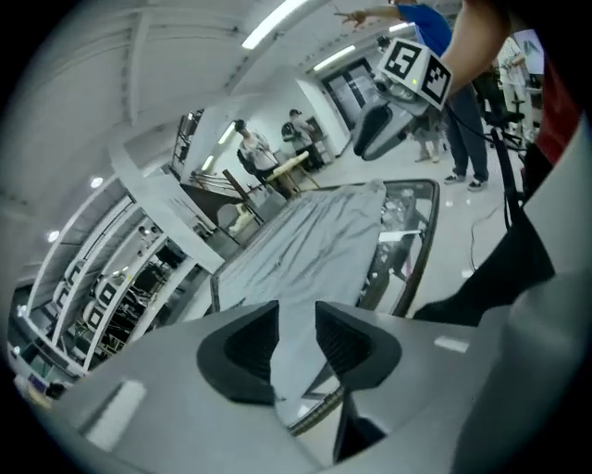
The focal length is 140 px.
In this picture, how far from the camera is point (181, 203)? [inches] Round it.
136 inches or so.
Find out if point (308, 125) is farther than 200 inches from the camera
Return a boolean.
False
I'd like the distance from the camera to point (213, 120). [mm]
Point (213, 120) sits about 3125 millimeters away.
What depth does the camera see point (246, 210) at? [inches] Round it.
Around 80 inches.
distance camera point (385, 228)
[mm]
Around 263 millimeters.
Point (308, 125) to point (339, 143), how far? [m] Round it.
Estimated: 1.18 meters.
